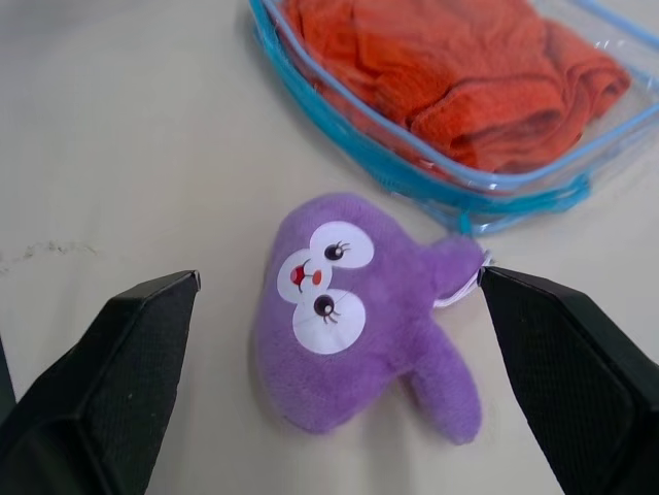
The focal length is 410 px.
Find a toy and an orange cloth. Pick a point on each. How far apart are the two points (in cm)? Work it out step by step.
Toy: pixel (346, 325), depth ≈ 14.1 cm
Orange cloth: pixel (484, 77), depth ≈ 20.8 cm
Offset across the image ≈ 13.7 cm
Depth offset = 20.8 − 14.1 = 6.7 cm
Distance = √(offset across the image² + depth offset²) = √(13.7² + 6.7²) = 15.3 cm
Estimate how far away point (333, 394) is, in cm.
13.7
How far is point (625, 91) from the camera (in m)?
0.243
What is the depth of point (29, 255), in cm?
19.7
